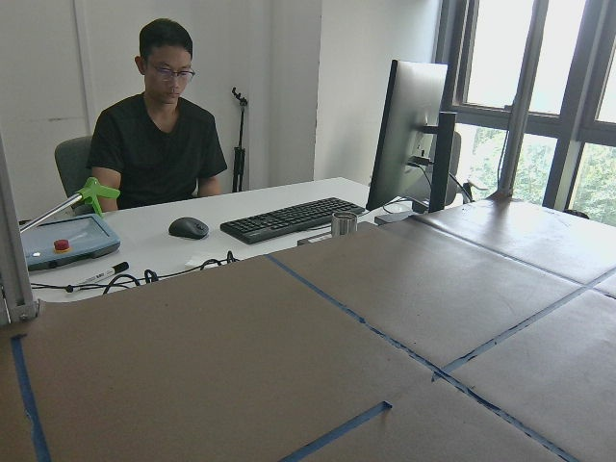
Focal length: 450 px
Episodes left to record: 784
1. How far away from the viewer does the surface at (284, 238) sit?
116.8 centimeters
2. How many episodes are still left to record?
There are 784 episodes left to record.
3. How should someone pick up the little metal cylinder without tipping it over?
Grip its sides gently, keep upright
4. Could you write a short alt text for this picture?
A man in glasses and a black T-shirt sits at a white desk by large windows, behind a brown-covered table marked with blue tape.
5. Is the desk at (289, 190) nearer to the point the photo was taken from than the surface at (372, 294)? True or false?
false
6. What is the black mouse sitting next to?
The black mouse is on the white desk next to the keyboard.
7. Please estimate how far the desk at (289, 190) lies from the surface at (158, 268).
70.9 centimeters
